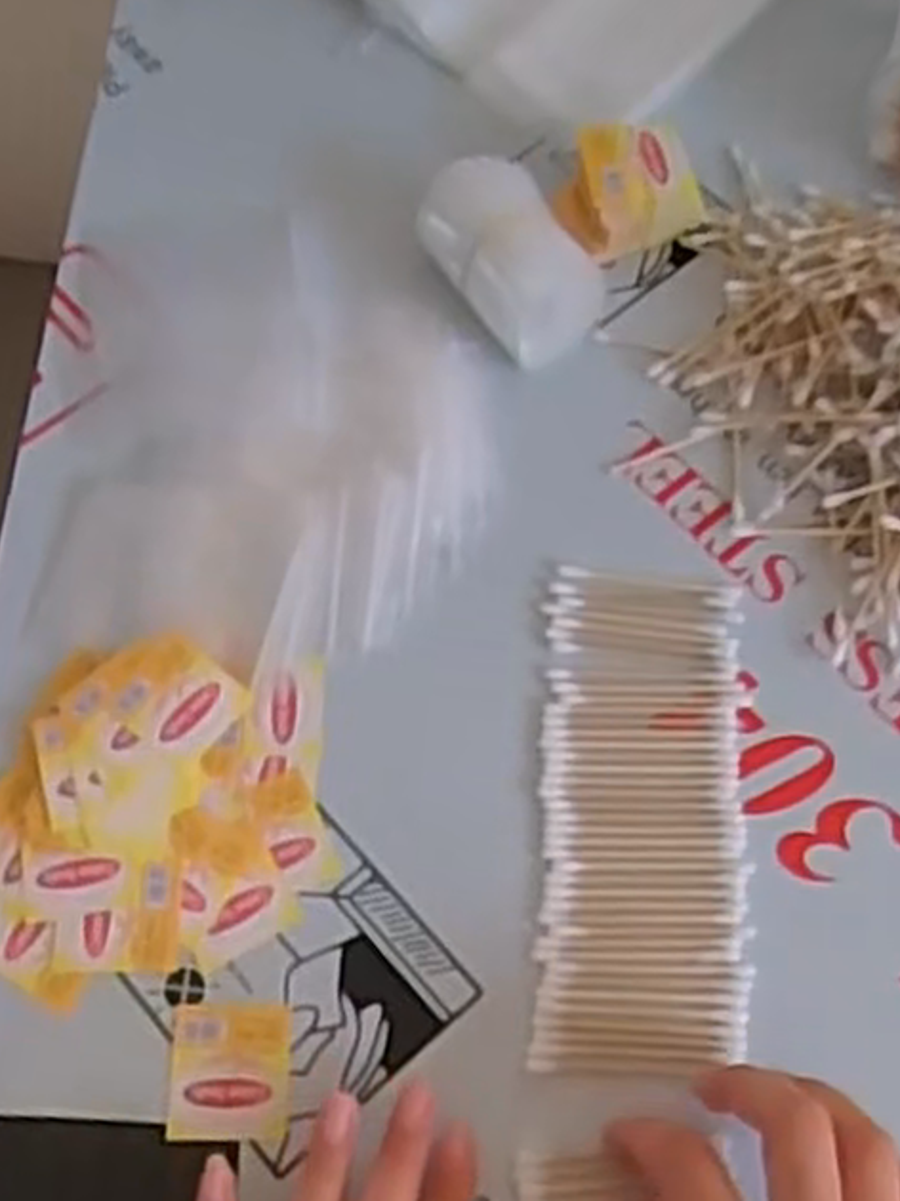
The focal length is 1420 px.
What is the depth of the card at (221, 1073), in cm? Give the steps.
Edge pixels: (229, 1002), (229, 1141)
Physical span ≈ 4.6 cm
Span in pixels = 1141 - 1002 = 139 px
Distance = focal length × physical span / span in pixels = 1420 × 4.6 / 139 = 47.0 cm
